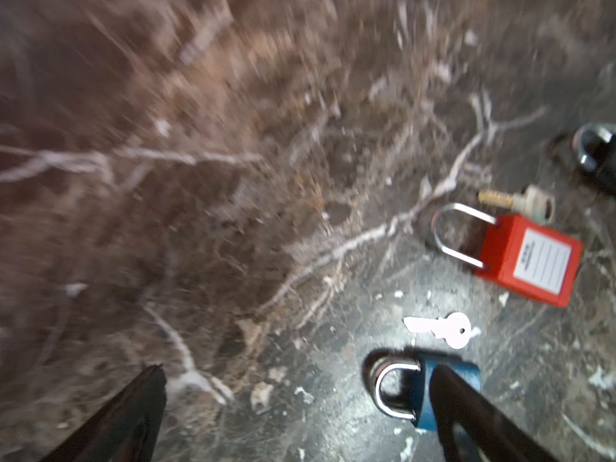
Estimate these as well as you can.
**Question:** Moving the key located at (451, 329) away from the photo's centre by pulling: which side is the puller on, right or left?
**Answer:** right

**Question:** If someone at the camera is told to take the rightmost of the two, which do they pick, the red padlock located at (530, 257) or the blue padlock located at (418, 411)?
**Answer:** the red padlock

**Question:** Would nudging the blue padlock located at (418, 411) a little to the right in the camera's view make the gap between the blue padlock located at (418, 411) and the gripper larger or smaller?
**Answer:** larger

